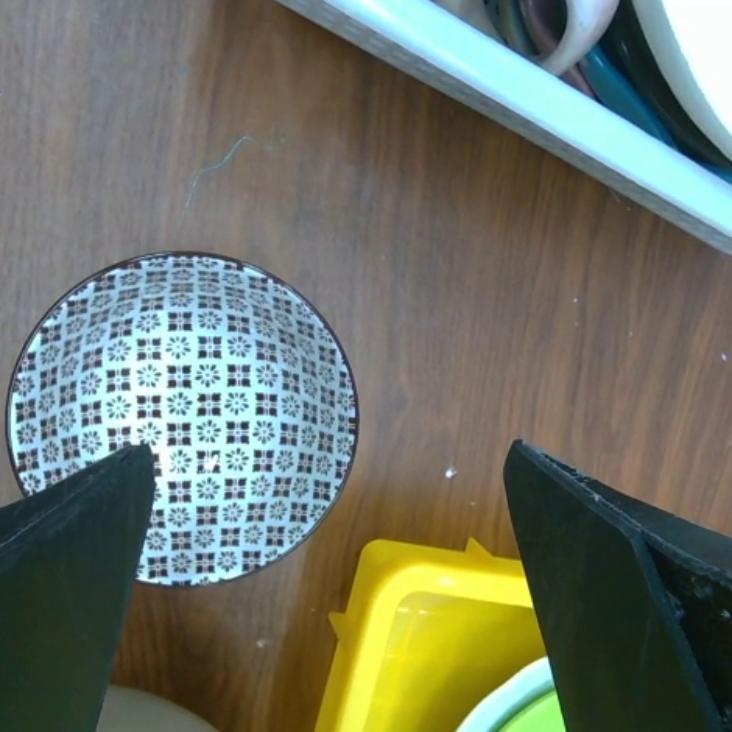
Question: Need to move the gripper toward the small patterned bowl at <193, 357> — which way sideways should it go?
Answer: Left.

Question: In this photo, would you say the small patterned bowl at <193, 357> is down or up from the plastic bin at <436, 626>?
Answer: Up.

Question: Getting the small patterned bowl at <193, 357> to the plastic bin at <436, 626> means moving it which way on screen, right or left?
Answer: Right.

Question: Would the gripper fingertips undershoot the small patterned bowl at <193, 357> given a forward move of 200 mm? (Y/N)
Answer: N.

